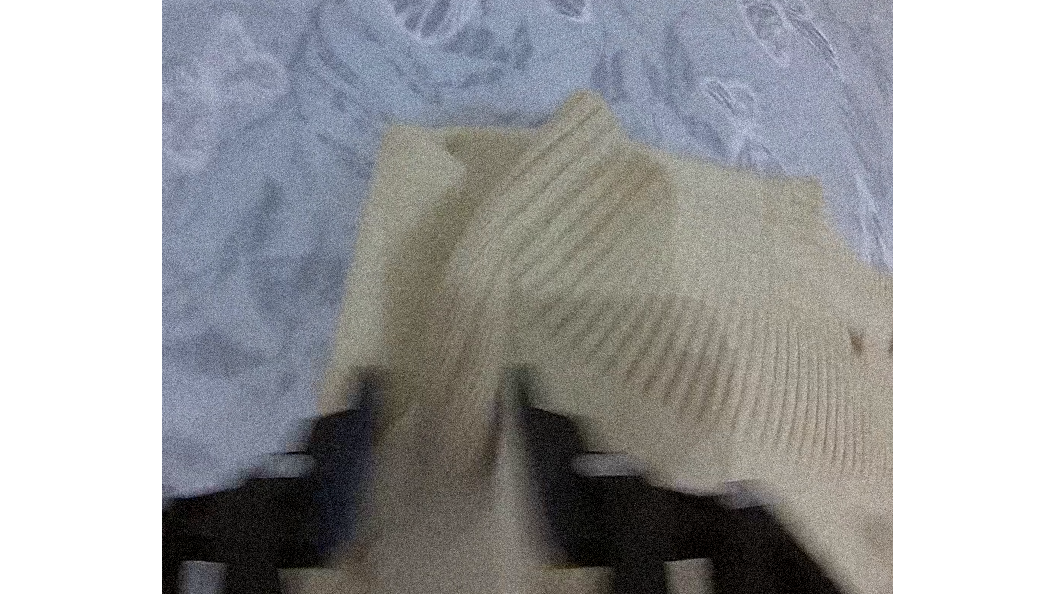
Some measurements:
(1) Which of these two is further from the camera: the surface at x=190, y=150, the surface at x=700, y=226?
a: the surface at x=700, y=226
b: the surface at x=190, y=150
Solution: a
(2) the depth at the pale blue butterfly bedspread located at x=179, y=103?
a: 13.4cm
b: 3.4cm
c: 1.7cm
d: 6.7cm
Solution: a
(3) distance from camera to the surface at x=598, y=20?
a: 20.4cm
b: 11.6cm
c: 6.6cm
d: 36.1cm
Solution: a
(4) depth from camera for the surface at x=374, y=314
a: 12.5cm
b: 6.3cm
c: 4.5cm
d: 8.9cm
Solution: a
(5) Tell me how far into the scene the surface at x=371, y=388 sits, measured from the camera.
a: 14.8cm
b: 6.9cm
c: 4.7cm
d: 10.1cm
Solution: d
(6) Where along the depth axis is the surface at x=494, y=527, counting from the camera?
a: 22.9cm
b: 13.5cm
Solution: b
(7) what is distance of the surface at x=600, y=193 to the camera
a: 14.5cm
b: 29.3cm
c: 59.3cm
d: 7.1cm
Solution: a
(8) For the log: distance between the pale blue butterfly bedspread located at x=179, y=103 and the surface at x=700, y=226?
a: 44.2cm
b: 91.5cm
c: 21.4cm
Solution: c
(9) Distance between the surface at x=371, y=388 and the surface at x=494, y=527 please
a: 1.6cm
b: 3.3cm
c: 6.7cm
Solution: c
